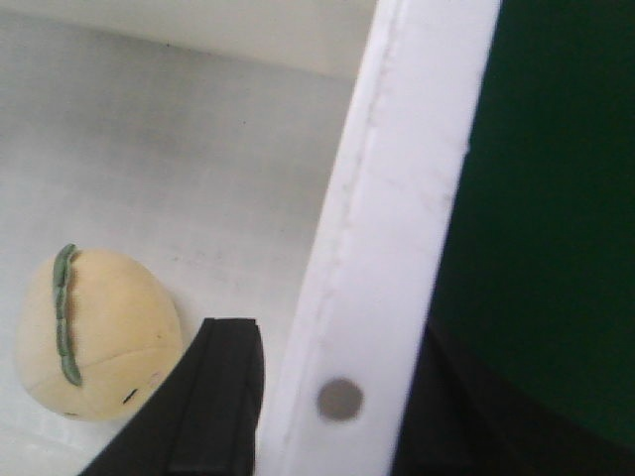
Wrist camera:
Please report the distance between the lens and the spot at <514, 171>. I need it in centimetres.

About 33.6 cm from the camera.

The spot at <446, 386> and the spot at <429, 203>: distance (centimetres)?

About 3.2 cm.

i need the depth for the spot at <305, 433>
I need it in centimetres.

Estimated at 6.8 cm.

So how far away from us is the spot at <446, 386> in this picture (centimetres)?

It's about 8.4 cm away.

